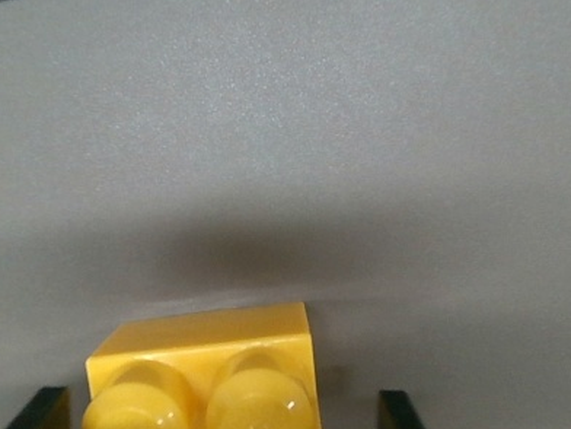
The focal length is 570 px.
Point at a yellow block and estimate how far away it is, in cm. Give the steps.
Location: (219, 381)
Endpoints: (89, 407), (315, 383)
Size in the image = √((315 - 89)² + (407 - 383)²) = 227 px
Physical size ≈ 6.0 cm
Depth = focal length · physical size / size in the image = 570 · 6.0 / 227 = 15.1 cm
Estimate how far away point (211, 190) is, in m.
0.188
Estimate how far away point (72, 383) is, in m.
0.191
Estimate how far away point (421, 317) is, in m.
0.189
